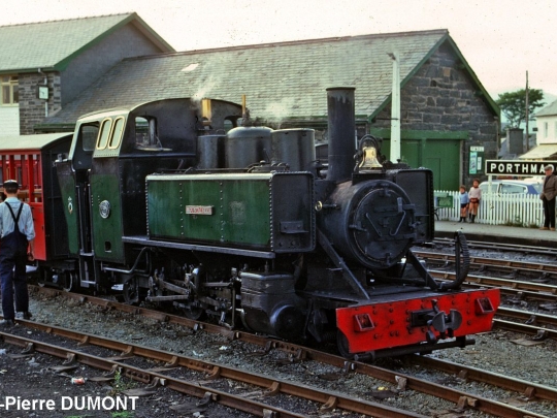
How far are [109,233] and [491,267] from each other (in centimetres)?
727

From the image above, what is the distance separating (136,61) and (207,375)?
25.8 metres

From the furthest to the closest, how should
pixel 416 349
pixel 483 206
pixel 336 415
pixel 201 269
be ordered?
pixel 483 206 → pixel 201 269 → pixel 416 349 → pixel 336 415

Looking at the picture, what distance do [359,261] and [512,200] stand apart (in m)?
15.4

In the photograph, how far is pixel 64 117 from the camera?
28750mm

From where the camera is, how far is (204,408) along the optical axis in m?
6.91

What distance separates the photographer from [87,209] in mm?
11531

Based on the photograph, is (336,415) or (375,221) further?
(375,221)

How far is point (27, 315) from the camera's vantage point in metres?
10.8

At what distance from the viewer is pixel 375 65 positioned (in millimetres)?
23812

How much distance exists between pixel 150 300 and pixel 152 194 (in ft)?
4.73

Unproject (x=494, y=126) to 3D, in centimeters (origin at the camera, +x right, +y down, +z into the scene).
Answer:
(670, -256, 2631)

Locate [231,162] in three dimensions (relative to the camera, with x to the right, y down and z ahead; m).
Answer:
(-0.51, -0.51, 9.25)

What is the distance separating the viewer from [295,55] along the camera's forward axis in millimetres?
26047

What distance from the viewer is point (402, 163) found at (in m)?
9.09

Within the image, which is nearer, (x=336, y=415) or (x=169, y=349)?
(x=336, y=415)

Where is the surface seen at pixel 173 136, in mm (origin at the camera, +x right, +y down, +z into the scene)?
(-1285, -886, 10414)

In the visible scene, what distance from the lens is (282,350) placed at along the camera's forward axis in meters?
8.70

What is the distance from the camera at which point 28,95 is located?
2992cm

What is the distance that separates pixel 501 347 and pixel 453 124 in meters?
16.8

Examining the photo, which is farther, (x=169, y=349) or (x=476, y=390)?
(x=169, y=349)

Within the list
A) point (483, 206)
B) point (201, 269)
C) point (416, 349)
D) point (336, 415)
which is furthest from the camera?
point (483, 206)

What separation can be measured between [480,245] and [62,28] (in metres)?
21.6
